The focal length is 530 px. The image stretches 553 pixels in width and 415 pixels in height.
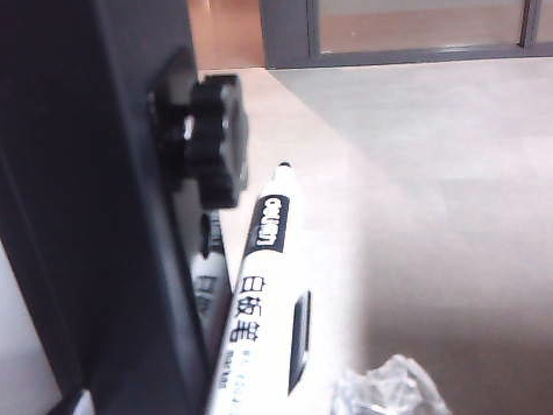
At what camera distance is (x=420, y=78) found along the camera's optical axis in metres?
2.366

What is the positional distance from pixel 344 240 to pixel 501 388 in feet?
1.743

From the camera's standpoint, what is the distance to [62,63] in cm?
6.9

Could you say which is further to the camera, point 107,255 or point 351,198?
point 351,198

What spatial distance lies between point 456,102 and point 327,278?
3.858 ft

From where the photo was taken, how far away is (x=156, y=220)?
0.272 ft

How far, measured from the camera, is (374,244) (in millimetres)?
1430

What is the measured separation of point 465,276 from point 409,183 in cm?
43.4

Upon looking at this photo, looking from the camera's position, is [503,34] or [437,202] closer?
[437,202]

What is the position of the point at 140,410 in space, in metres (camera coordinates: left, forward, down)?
(0.026, 0.104, 0.039)

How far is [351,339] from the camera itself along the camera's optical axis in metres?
1.158

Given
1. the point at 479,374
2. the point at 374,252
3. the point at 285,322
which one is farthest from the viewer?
the point at 374,252

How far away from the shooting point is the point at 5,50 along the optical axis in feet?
0.225

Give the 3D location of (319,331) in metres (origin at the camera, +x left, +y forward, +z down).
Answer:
(-0.095, 1.183, 0.273)

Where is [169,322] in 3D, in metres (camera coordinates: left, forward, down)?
(0.019, 0.093, 0.020)

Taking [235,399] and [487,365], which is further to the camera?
[487,365]

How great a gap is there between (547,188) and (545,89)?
2.571ft

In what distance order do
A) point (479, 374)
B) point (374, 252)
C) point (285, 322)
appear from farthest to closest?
point (374, 252) > point (479, 374) > point (285, 322)

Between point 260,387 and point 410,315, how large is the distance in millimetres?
1166

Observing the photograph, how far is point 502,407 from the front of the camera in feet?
3.380

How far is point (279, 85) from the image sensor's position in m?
2.430

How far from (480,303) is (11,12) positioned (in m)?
1.295

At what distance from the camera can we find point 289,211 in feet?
0.476
